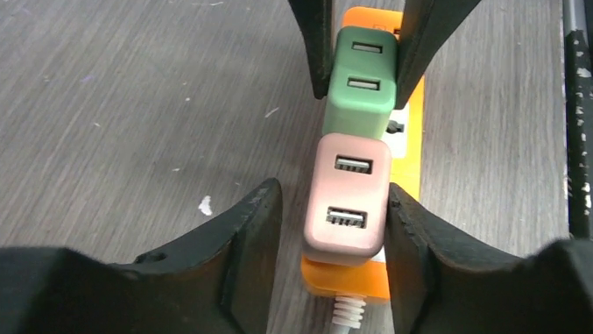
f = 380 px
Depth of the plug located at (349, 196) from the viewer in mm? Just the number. 122
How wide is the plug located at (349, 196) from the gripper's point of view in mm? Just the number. 24
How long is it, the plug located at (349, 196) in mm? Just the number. 42
